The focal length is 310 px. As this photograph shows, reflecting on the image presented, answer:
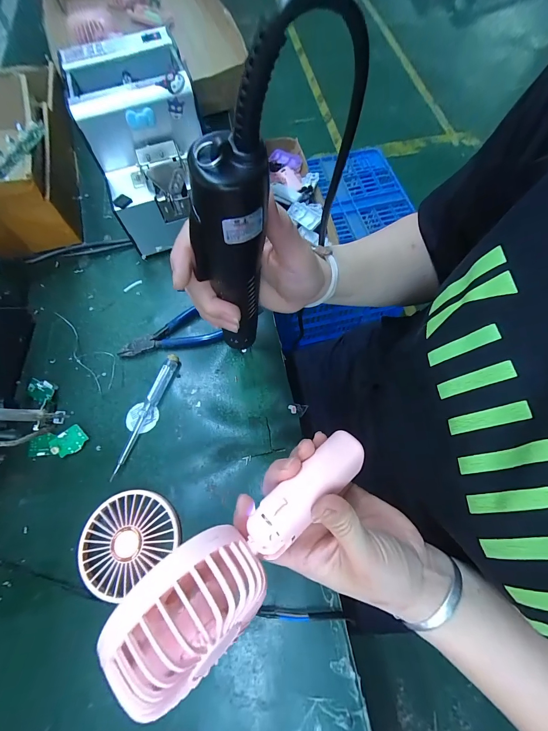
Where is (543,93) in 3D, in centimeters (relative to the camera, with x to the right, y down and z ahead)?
(16.2, -16.4, 18.6)

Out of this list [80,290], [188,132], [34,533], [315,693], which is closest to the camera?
[315,693]

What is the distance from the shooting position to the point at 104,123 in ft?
1.031

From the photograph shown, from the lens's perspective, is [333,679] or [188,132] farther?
[188,132]

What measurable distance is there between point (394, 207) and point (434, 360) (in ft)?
2.800

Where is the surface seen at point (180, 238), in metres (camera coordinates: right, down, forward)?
(-0.059, -0.081, 0.197)

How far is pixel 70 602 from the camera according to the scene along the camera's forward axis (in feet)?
0.892

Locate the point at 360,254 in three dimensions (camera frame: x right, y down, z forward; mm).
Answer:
(87, -111, 311)

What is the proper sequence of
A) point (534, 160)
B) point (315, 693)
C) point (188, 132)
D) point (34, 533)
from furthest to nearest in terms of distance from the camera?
point (188, 132)
point (34, 533)
point (315, 693)
point (534, 160)

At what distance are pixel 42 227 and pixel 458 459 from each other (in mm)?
511

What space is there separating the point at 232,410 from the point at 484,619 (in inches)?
10.34

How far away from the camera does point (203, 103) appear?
502mm

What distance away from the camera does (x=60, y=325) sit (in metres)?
0.375

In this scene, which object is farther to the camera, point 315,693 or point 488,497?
point 315,693

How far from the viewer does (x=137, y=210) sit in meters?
0.350

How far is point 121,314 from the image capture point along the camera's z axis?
15.12 inches

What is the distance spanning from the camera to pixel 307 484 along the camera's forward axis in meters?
0.200

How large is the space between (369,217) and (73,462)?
3.059ft

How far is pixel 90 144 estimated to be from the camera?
0.326m

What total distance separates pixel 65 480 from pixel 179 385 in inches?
5.58

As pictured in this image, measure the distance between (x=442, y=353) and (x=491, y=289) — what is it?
0.052 metres

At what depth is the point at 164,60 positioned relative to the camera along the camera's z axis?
0.346 metres

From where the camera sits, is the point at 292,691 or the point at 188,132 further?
the point at 188,132
